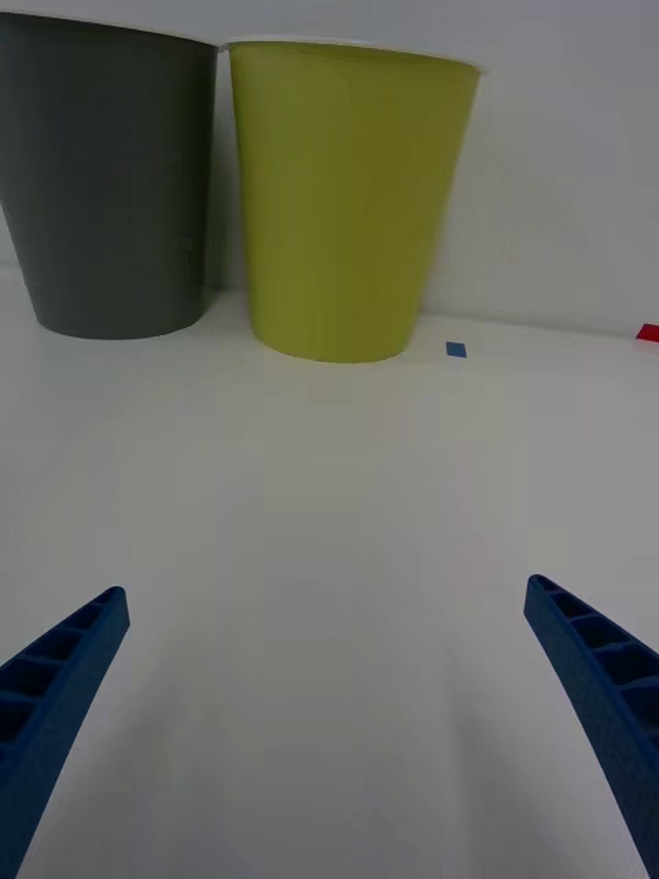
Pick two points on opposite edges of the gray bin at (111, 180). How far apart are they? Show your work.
True span: about 22.9 cm
Endpoints: (95, 339), (109, 26)
Span in the image = sqrt((109 - 95)^2 + (339 - 26)^2) = 313 px
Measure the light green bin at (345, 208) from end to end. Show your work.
True span: about 22.8 cm
Endpoints: (317, 361), (357, 47)
Span in the image = sqrt((357 - 317)^2 + (361 - 47)^2) = 317 px
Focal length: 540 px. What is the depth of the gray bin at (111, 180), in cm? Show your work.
Depth = focal length * true span / span in the image = 540 * 22.9 / 313 = 39.5 cm
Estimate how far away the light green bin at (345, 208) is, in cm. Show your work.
Depth = focal length * true span / span in the image = 540 * 22.8 / 317 = 38.8 cm
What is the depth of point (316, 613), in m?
0.24
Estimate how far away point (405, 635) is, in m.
0.23
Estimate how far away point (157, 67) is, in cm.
37.4
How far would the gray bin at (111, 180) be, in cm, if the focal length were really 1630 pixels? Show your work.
Depth = focal length * true span / span in the image = 1630 * 22.9 / 313 = 119.3 cm
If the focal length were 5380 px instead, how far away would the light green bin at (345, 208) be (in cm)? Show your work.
Depth = focal length * true span / span in the image = 5380 * 22.8 / 317 = 387.0 cm
